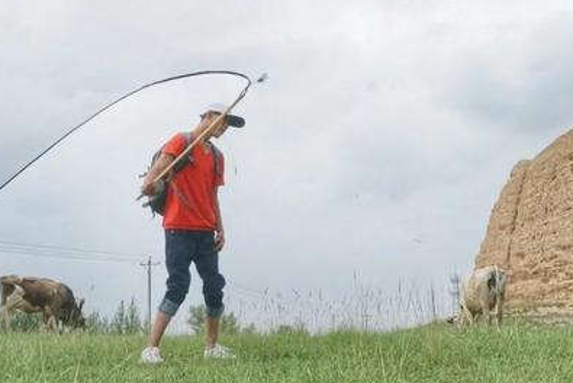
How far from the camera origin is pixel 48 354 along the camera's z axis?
6836 mm

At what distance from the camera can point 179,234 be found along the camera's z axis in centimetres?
648

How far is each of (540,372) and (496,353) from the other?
1.08 metres

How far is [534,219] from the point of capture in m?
19.8

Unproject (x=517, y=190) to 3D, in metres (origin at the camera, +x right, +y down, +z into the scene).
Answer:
(6.08, -0.02, 21.22)

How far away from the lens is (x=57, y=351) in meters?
7.13

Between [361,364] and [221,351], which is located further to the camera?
[221,351]

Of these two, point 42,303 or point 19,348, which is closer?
point 19,348

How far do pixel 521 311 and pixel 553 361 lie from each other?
13.5m

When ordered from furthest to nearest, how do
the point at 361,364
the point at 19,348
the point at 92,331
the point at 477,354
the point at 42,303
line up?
the point at 42,303 > the point at 92,331 > the point at 19,348 > the point at 477,354 > the point at 361,364

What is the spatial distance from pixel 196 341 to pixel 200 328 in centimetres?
302

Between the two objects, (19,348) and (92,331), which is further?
(92,331)

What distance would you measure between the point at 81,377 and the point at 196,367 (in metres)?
0.90

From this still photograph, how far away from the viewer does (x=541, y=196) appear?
19878mm

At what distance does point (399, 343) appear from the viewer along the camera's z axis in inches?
259

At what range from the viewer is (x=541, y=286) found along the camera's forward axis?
737 inches

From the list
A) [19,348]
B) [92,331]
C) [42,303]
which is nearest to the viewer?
[19,348]

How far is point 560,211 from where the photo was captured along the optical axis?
19.0 metres

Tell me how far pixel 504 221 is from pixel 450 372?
1638 centimetres

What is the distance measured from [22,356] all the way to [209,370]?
199cm

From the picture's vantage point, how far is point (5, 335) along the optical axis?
9.75m

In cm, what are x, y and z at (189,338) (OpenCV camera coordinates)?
(-104, 157, 867)

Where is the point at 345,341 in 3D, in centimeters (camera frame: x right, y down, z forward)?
(54, 136, 738)
